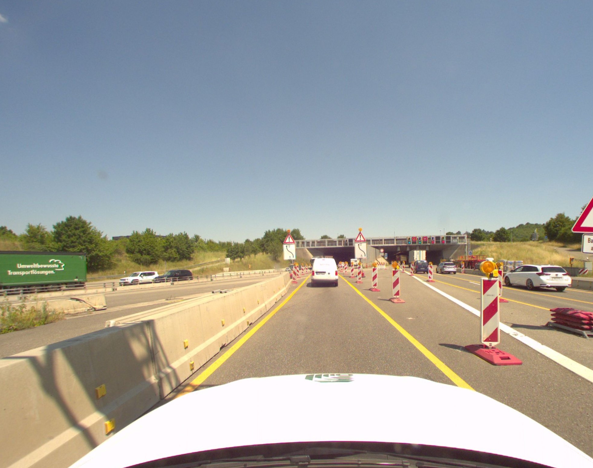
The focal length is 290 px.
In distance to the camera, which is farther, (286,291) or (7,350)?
(286,291)

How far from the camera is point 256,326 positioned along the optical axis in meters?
7.23

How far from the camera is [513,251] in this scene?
63.3 metres

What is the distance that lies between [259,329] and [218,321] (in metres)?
1.57

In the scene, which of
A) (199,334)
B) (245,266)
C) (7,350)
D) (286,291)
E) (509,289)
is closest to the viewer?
(199,334)

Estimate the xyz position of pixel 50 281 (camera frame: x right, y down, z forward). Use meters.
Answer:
(-24.56, 4.81, 32.13)

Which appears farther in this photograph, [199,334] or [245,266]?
[245,266]

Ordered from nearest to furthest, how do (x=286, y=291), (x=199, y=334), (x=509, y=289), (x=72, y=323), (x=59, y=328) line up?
(x=199, y=334) < (x=59, y=328) < (x=72, y=323) < (x=286, y=291) < (x=509, y=289)

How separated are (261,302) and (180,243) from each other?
3030 inches

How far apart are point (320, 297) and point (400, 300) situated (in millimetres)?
3644

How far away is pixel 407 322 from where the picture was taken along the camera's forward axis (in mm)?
7075

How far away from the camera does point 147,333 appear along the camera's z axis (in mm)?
3435

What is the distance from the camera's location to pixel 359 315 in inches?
326

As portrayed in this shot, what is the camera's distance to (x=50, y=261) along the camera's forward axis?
32388 mm

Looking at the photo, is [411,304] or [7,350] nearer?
[7,350]

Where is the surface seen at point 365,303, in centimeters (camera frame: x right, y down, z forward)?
(268, 262, 1093)

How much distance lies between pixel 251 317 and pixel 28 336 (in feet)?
15.8

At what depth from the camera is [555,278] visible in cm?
1381

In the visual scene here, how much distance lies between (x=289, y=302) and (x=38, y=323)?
7.45 m

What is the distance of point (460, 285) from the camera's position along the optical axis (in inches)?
723

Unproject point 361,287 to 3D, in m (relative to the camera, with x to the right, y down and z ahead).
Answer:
(4.16, 3.29, 18.00)

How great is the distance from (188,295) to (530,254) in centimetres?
6229

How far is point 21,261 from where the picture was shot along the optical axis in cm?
3047
